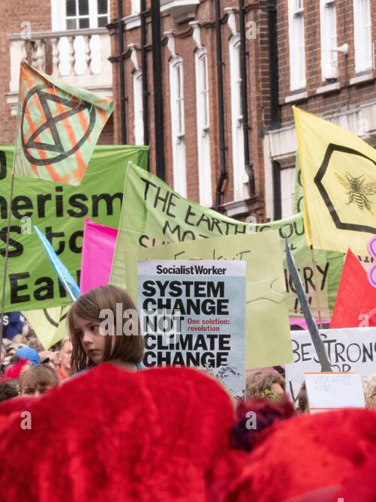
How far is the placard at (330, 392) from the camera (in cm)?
957.0
